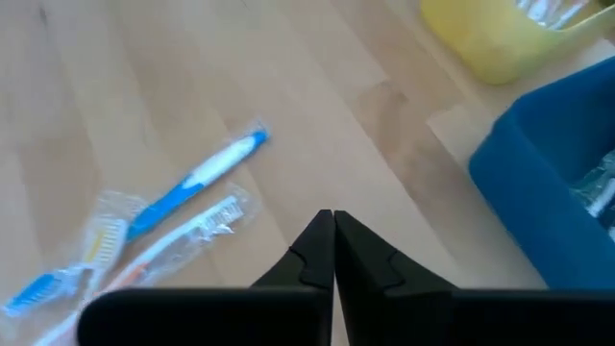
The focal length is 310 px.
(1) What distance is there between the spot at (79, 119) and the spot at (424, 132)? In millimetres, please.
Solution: 266 millimetres.
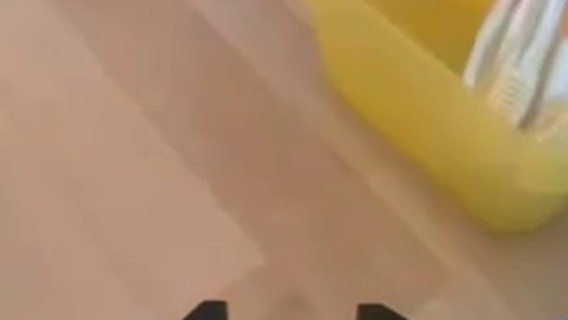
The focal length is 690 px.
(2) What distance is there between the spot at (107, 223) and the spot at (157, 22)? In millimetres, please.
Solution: 101 millimetres.
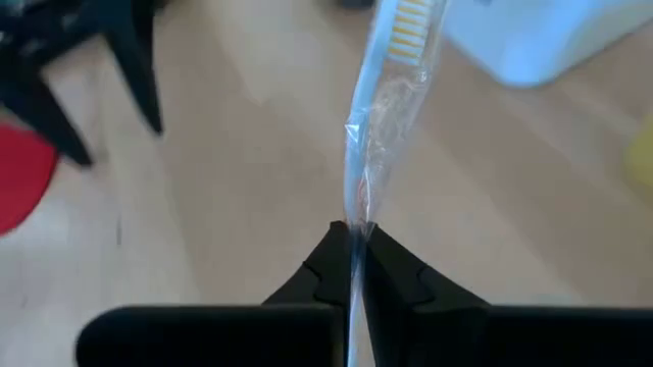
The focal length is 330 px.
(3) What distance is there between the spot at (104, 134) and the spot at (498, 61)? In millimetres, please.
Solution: 340 millimetres.
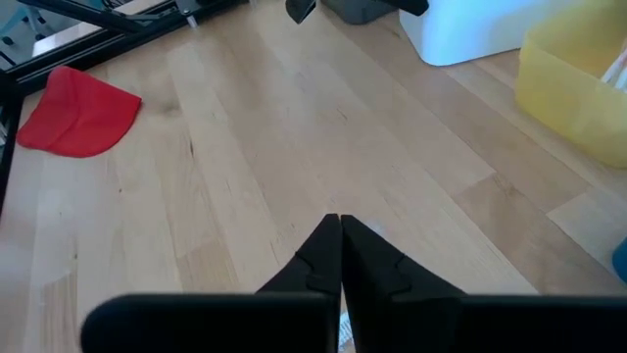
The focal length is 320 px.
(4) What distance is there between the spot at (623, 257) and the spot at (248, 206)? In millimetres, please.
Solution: 278 millimetres.
